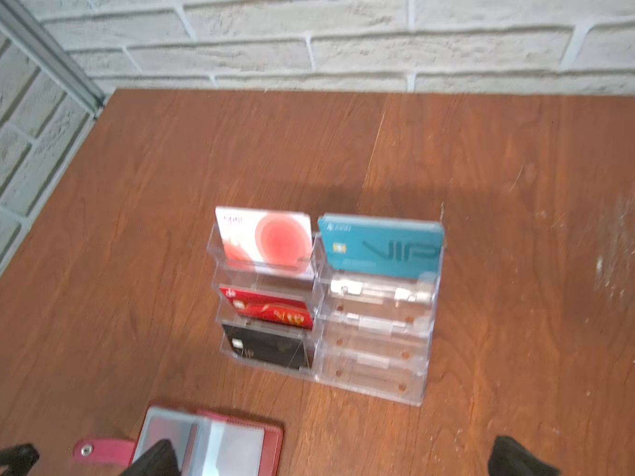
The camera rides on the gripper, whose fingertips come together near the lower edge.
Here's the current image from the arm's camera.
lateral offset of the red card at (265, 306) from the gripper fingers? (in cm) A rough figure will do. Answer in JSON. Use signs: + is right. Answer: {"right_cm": -6}
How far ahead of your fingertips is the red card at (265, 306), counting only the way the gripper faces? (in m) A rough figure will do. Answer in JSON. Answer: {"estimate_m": 0.19}
